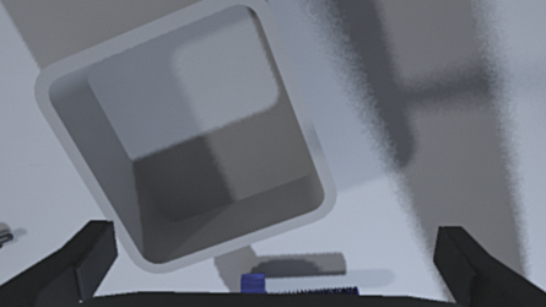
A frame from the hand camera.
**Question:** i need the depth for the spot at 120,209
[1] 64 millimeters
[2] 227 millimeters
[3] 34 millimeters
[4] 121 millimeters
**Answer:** 2

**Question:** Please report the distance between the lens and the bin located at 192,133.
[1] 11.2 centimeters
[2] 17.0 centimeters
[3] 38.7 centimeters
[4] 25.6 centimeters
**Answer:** 4

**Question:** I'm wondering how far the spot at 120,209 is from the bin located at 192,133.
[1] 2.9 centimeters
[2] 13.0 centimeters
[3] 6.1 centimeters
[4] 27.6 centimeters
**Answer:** 3

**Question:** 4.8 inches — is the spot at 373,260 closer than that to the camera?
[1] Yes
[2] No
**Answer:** 2

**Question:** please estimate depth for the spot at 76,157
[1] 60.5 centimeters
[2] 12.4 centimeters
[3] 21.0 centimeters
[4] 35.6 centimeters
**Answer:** 3

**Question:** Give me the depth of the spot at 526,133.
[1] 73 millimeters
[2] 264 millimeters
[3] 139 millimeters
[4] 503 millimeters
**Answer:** 2

